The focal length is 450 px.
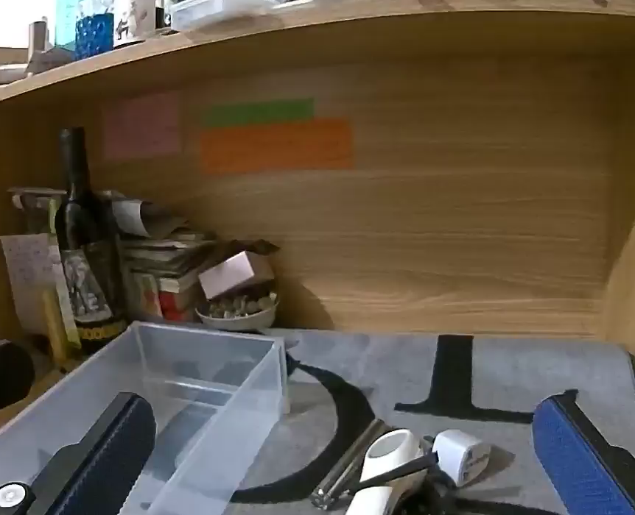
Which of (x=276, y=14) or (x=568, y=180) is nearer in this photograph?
(x=276, y=14)

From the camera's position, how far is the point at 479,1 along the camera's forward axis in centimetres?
26.8

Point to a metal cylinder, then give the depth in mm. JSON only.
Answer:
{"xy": [347, 467], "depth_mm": 319}

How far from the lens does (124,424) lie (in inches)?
3.45

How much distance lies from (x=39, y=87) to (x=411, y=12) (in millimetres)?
380

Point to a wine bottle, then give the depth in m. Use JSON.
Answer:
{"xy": [85, 243], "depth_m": 0.466}

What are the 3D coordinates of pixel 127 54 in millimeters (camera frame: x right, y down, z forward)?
(-171, -182, 353)

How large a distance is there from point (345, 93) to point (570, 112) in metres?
0.27

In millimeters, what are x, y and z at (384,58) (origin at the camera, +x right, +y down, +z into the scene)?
(74, -226, 476)

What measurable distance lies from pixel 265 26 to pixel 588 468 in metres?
0.34

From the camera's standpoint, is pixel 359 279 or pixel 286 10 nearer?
pixel 286 10

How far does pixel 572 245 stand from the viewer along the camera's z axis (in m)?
0.50

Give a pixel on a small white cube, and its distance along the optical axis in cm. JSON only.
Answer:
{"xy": [461, 456], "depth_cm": 28.6}

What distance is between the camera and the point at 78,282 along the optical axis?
0.47 meters

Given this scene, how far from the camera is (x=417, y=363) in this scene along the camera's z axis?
474 millimetres

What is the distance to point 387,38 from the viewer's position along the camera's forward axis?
372mm

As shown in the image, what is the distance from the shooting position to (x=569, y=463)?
0.08 meters

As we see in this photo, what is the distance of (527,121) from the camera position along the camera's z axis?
47.5cm

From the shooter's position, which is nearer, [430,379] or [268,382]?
[268,382]

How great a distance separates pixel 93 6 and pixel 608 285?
676 mm

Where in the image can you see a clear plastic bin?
(200, 493)
